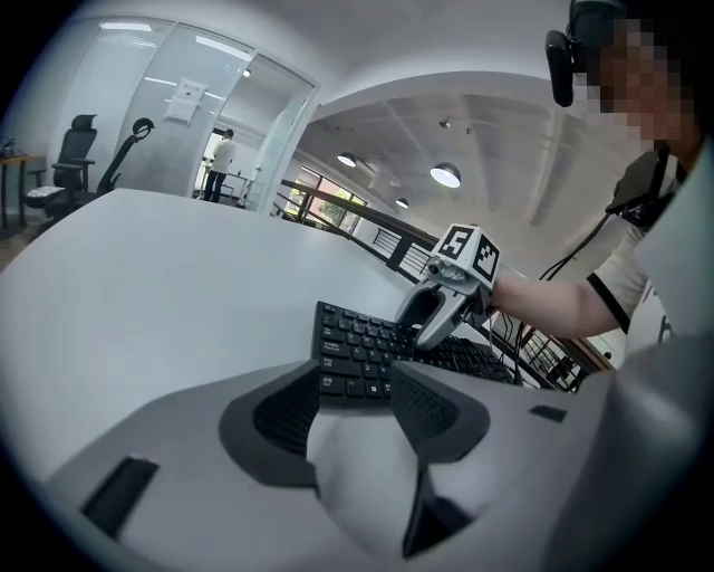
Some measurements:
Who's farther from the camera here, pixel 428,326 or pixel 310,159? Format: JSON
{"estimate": "pixel 310,159"}

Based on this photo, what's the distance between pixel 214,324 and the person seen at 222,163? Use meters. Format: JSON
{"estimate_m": 4.21}

